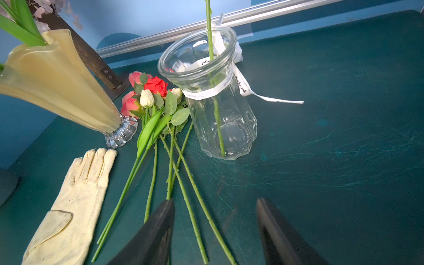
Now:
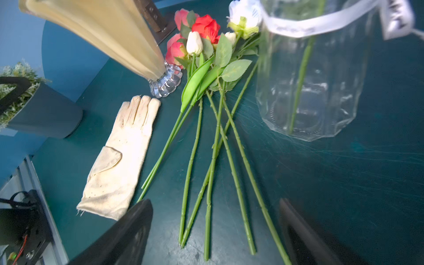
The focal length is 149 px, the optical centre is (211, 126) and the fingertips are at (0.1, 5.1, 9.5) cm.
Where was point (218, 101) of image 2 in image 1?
[169, 142]
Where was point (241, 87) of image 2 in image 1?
[187, 128]
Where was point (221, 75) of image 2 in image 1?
[170, 121]
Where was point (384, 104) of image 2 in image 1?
[274, 127]
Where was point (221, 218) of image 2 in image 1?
[178, 243]
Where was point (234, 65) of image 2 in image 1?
[180, 112]
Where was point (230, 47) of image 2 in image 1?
[175, 99]
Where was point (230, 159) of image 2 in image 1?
[182, 188]
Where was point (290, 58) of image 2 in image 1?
[205, 109]
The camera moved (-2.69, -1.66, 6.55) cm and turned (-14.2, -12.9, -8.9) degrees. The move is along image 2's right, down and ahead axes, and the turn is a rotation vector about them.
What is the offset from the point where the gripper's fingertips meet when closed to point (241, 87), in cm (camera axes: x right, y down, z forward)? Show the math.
Same point in image 1: (187, 128)
Lens distortion: small
Without the rotation = (187, 128) rotated by (14.2, 12.9, 8.9) degrees = (224, 89)
Parallax in x = 224 − 241 = -17 px
Pixels from centre = 224 − 211 = 13 px
Depth = (focal length × move right − pixels from centre × move ahead) ÷ parallax = (149 × (-2.69) − 13 × 6.55) ÷ (-17) = (-400.81 − 85.15) ÷ (-17) = -485.96 ÷ (-17) = 28.6 cm
Right of the camera ≈ 5.6 cm
Down from the camera ≈ -7.0 cm
Offset = (right, down, depth) − fingertips = (5.6, -7.0, 28.6) − (0.1, 5.1, 9.5) = (5.5, -12.1, 19.1) cm
Between the fingers? no
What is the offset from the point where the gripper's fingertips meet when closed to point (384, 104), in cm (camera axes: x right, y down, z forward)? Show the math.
Same point in image 1: (274, 127)
Lens distortion: small
Without the rotation = (274, 127) rotated by (14.2, 12.9, 8.9) degrees = (323, 101)
Parallax in x = 323 − 384 = -61 px
Pixels from centre = 323 − 211 = 112 px
Depth = (focal length × move right − pixels from centre × move ahead) ÷ parallax = (149 × (-2.69) − 112 × 6.55) ÷ (-61) = (-400.81 − 733.6) ÷ (-61) = -1134.41 ÷ (-61) = 18.6 cm
Right of the camera ≈ 21.7 cm
Down from the camera ≈ -2.5 cm
Offset = (right, down, depth) − fingertips = (21.7, -2.5, 18.6) − (0.1, 5.1, 9.5) = (21.6, -7.6, 9.1) cm
Between the fingers? no
